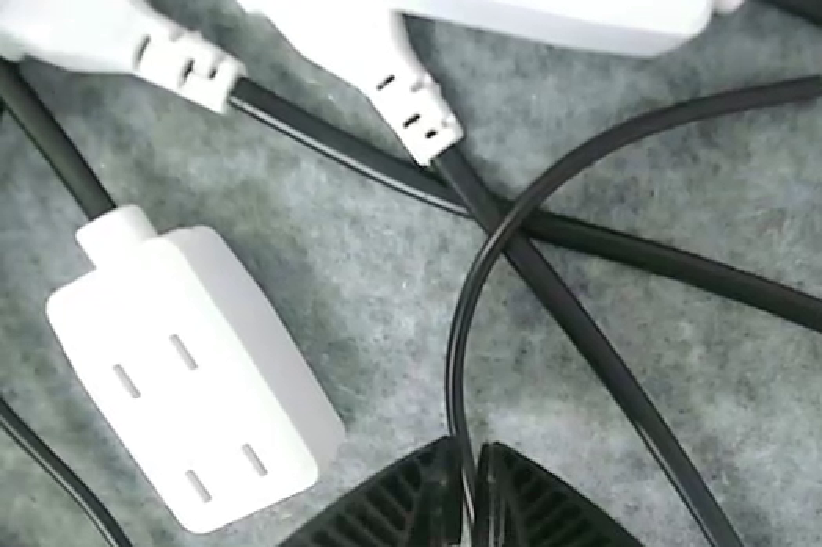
the white plug located at x=176, y=340 observed depth: 12.2 cm
breadth of the white plug located at x=176, y=340: 3.4 cm
length estimate for the white plug located at x=176, y=340: 5.8 cm
